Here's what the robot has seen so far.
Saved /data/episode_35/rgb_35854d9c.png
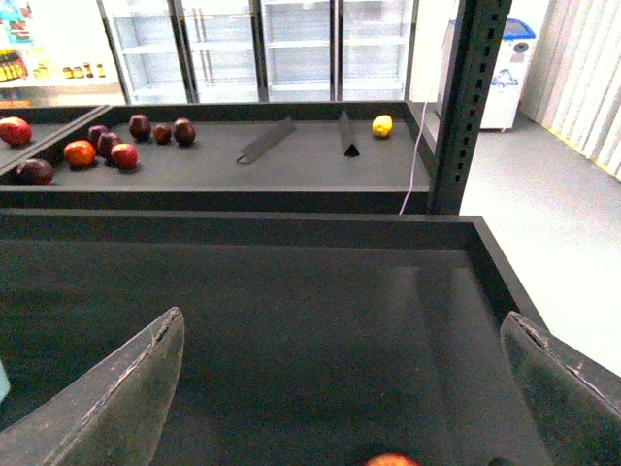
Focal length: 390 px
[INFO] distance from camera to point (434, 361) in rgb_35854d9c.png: 57.9 centimetres.
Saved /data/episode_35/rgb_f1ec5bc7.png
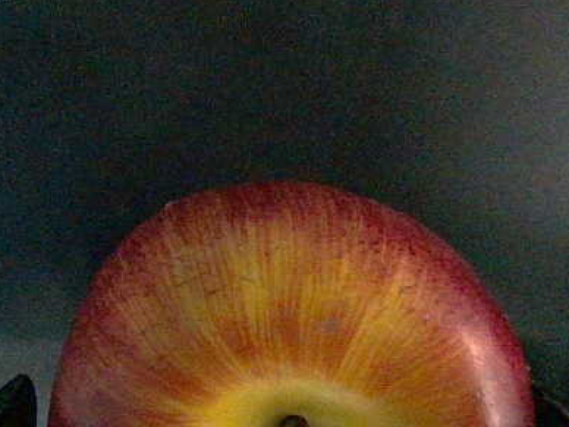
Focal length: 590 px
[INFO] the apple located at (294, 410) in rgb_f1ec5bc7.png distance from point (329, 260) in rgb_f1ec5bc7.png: 2.2 centimetres.
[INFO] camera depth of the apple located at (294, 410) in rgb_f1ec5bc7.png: 7.9 centimetres.
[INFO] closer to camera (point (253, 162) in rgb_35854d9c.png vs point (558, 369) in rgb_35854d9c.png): Point (558, 369) in rgb_35854d9c.png.
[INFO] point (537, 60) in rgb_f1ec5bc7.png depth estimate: 15.7 centimetres.
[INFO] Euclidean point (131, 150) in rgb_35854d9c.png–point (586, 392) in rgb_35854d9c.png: 131.0 centimetres.
